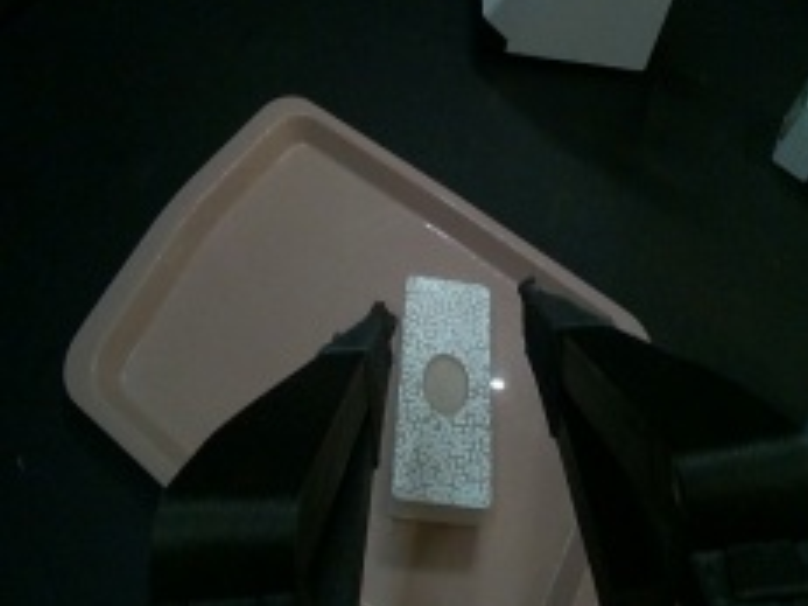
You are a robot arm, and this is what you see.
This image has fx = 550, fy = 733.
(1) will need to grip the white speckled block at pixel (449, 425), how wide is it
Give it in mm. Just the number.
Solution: 36
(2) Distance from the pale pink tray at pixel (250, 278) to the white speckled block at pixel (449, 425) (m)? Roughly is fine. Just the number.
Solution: 0.11
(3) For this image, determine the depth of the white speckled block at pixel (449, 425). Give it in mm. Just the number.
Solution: 205
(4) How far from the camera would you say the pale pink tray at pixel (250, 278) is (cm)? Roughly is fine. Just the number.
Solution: 25
